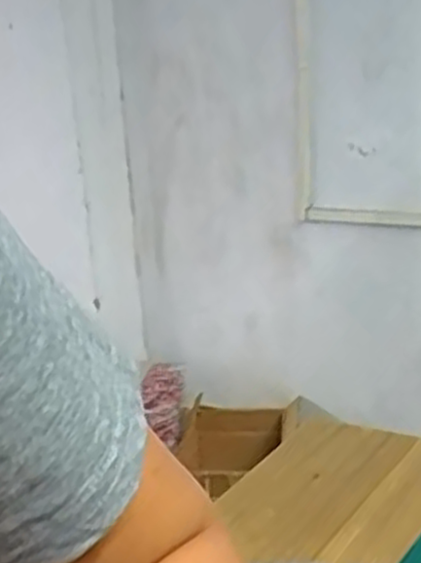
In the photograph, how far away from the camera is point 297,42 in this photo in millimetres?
1643

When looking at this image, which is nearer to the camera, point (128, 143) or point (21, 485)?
point (21, 485)

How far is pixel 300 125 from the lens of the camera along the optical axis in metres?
1.699

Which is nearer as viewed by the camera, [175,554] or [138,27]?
[175,554]

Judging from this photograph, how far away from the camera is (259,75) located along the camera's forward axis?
174.0 centimetres

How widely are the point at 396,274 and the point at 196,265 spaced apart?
1.716 ft

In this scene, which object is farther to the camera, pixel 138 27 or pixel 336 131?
pixel 138 27

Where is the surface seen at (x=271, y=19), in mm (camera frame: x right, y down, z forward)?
(132, -562, 1665)

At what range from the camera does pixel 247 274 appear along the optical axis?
6.086 feet

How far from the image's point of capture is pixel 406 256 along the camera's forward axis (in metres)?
1.578

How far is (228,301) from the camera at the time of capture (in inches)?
73.58

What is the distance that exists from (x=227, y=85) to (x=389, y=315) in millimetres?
644

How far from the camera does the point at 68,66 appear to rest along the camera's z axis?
1877 millimetres

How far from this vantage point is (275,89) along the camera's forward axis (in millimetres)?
1719

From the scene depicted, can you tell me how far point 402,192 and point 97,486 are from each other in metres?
1.386

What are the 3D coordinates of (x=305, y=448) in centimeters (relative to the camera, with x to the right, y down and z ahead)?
(13.7, 24.0, 111.1)

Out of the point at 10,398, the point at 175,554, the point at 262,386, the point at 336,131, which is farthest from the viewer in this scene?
the point at 262,386

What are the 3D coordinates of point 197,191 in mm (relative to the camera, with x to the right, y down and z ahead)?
(-29, -218, 1894)

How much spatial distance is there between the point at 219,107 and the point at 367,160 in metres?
0.415

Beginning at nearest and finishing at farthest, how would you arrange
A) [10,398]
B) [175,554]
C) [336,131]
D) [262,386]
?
[10,398] → [175,554] → [336,131] → [262,386]

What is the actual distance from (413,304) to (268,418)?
1.409ft

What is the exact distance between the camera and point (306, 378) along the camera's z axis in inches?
69.65

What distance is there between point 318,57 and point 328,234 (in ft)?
1.242
